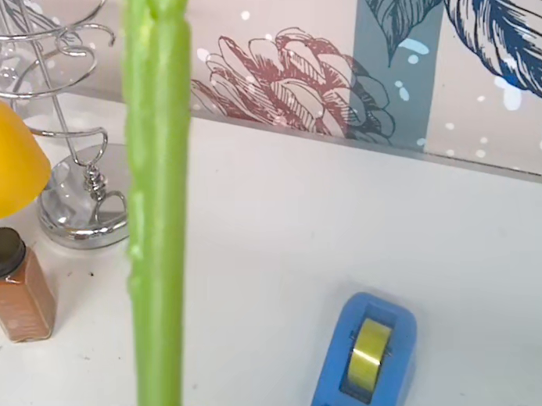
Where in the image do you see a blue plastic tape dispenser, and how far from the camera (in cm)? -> (360, 389), 42.2cm
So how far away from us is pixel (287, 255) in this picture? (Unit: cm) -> 54.6cm
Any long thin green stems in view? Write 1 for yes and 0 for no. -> 1
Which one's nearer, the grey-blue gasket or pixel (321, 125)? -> I can't spot any grey-blue gasket.
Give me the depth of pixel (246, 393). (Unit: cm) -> 45.3cm
